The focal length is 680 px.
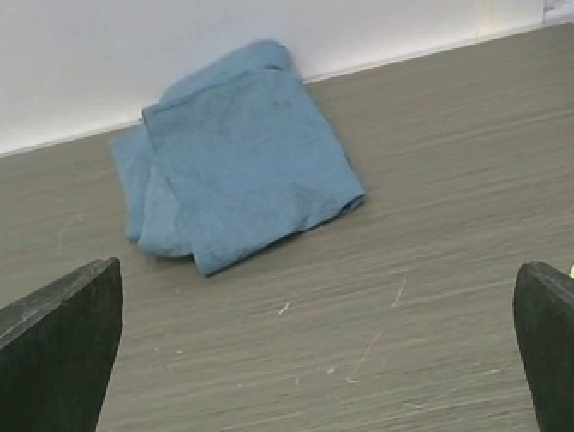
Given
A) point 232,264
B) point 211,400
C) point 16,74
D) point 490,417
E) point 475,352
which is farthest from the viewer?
point 16,74

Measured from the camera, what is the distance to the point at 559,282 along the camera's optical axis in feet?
0.408

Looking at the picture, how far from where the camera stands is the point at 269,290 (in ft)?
1.820

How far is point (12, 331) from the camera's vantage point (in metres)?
0.103

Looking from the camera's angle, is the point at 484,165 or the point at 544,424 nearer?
the point at 544,424

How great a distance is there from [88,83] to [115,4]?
0.359 feet

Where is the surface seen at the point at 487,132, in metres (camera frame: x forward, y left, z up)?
(0.614, -0.186, 0.077)

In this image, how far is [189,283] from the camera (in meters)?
0.585

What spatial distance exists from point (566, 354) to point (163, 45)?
70.2cm

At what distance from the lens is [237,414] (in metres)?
0.484

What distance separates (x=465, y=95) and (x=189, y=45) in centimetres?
31.2

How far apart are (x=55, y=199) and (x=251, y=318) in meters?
0.300

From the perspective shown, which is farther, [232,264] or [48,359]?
[232,264]

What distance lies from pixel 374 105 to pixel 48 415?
609mm

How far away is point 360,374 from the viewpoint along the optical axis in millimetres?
478

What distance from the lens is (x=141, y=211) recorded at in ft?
2.034

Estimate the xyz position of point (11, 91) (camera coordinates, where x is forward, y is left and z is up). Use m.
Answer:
(0.795, 0.320, 0.145)

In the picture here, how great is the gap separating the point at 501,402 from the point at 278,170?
0.925ft

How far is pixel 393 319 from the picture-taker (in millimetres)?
503

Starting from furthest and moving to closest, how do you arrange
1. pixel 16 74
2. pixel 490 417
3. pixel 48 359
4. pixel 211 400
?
1. pixel 16 74
2. pixel 211 400
3. pixel 490 417
4. pixel 48 359

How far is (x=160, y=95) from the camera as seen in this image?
0.802 metres

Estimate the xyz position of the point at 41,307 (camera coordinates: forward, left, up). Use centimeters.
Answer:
(11.5, 4.1, -1.5)

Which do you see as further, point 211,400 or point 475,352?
point 211,400
